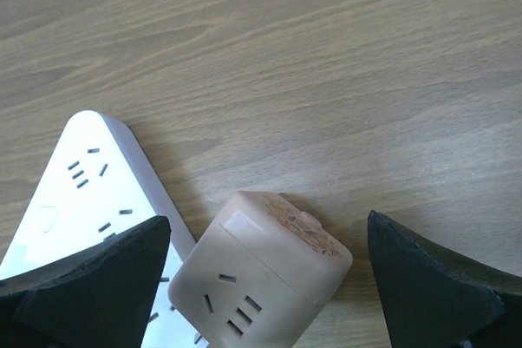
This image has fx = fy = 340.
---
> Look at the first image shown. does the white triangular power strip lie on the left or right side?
left
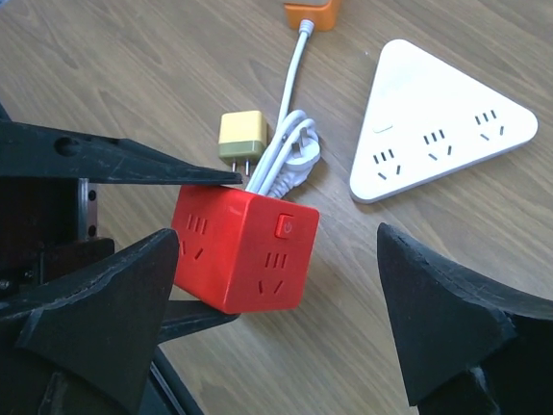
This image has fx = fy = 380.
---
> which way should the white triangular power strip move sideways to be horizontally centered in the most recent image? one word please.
left
